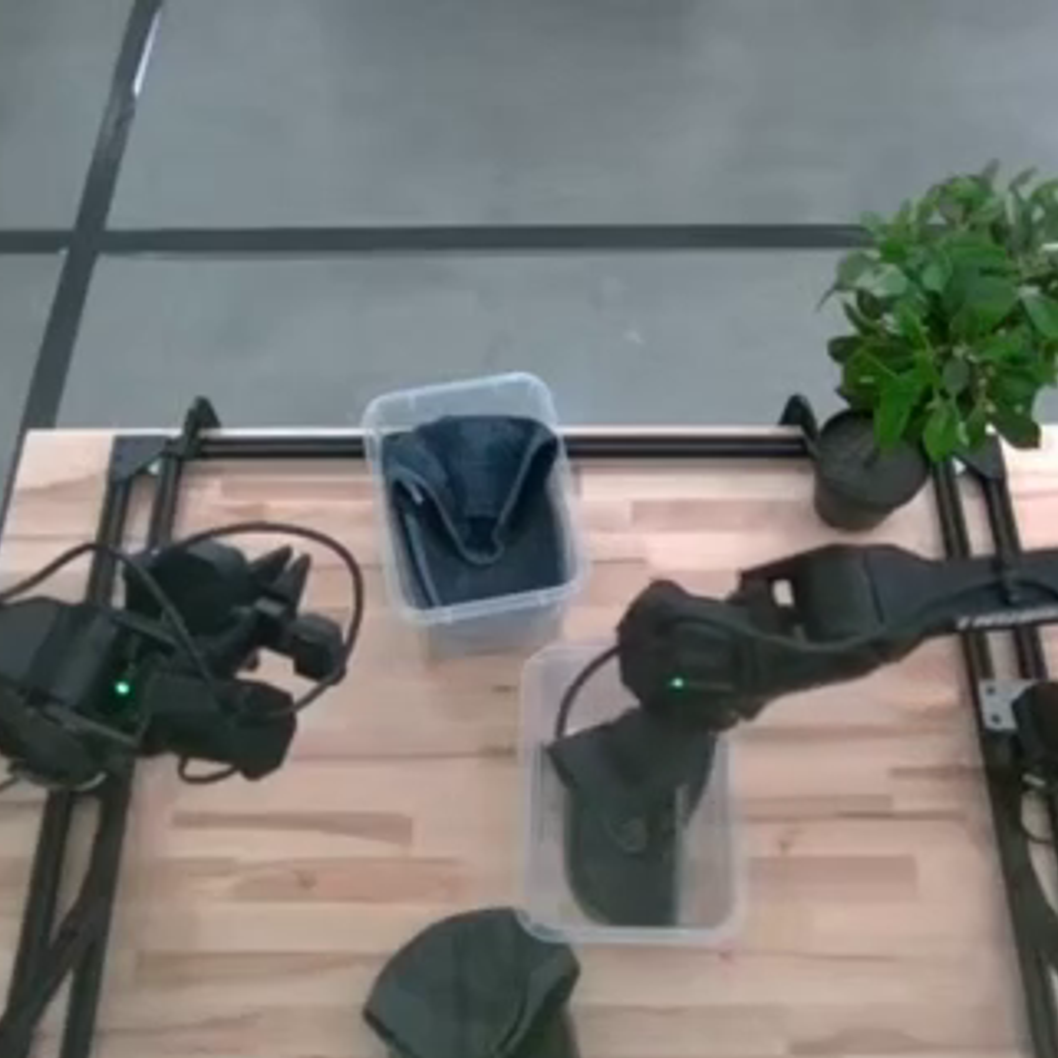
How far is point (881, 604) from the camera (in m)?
0.620
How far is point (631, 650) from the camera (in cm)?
67.9
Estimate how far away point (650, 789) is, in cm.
73.3
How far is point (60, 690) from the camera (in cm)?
63.5
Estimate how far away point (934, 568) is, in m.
0.635
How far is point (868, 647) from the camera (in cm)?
61.5
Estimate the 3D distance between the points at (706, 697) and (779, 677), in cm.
11.0
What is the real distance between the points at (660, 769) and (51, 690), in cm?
39.8
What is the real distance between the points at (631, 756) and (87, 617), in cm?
36.7
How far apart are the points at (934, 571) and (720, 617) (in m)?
0.131
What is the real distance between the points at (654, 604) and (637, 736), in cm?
11.9
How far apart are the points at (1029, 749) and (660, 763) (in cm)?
38.9
